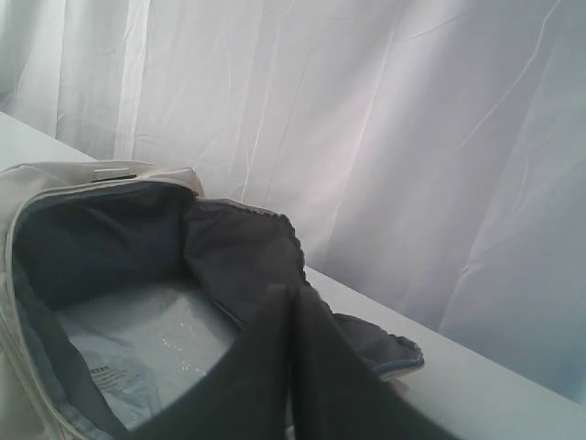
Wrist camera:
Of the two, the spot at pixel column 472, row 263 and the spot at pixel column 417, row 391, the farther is the spot at pixel column 472, row 263.
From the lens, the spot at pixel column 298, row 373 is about 89 millimetres away.
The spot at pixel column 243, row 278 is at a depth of 562 millimetres.
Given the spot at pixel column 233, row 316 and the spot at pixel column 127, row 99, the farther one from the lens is the spot at pixel column 127, row 99.
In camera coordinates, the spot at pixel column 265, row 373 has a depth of 77 millimetres.
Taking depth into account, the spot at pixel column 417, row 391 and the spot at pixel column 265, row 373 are 595 millimetres apart.
